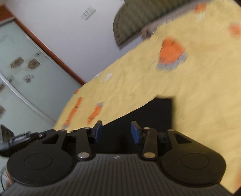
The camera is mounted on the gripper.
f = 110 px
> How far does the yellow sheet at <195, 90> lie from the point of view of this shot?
~196 mm
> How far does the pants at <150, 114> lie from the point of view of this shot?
~233 mm
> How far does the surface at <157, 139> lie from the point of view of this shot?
~84 mm
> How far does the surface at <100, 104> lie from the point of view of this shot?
~451 mm
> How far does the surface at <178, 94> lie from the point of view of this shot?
~227 mm
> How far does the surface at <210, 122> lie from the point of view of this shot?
~139 mm
